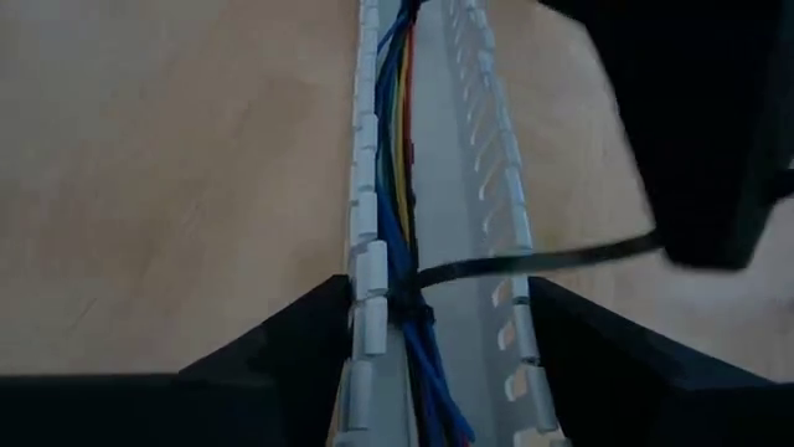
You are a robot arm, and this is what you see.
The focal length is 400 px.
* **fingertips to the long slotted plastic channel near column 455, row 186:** 7.3 cm
